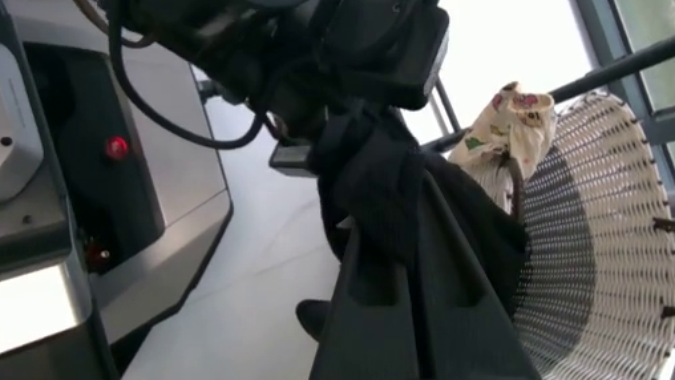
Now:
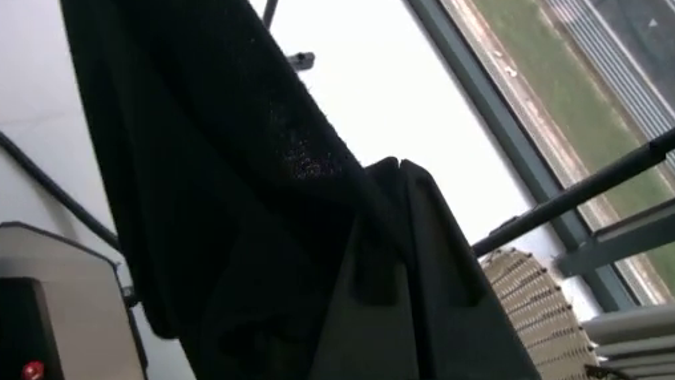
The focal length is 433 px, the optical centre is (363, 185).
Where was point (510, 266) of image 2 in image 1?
[596, 114]
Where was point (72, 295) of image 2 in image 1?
[147, 79]
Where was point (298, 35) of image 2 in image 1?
out of view
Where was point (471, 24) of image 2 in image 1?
out of view
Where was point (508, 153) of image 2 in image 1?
[583, 13]
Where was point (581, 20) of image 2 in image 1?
out of view
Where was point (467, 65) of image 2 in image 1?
out of view
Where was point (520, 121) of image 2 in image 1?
out of view
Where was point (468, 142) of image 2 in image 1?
out of view
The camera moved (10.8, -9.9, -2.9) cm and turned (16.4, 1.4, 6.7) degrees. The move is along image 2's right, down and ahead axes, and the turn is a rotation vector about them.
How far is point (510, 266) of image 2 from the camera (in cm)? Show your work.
In image 1: (596, 114)
Lens distortion: small
Without the rotation = (596, 114) rotated by (-16.4, -1.4, -6.7) degrees = (577, 213)
Shift in x = 577 − 510 = 67 px
Pixels from centre = 577 − 363 = 214 px
Depth = (focal length × move right − pixels from centre × move ahead) / shift = (433 × 10.8 − 214 × (-2.9)) / 67 = (4676.4 − (-620.6)) / 67 = 5297 / 67 = 79.1 cm
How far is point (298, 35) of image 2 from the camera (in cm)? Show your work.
In image 1: out of view, so can't triangulate
Estimated depth ≈ 136.5 cm
